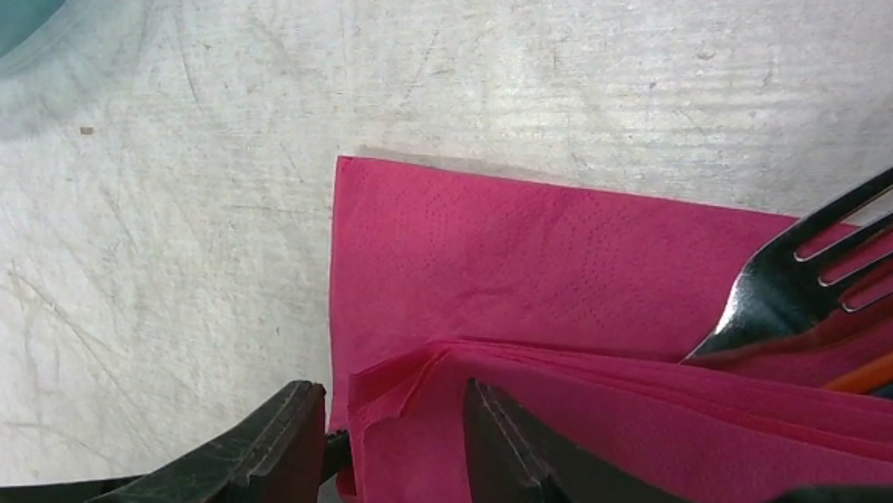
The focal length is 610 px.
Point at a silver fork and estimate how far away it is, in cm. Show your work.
Position in the image: (780, 297)
Opposite edges: (774, 238), (821, 326)
Size in the image = sqrt((821 - 774)^2 + (326 - 238)^2) = 100 px
True size ≈ 2.1 cm
Depth = focal length * true size / size in the image = 610 * 2.1 / 100 = 12.8 cm
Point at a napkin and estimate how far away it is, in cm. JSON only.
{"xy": [568, 297], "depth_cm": 16.4}
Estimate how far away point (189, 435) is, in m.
0.279
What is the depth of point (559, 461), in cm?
9.1
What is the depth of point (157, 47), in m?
0.239
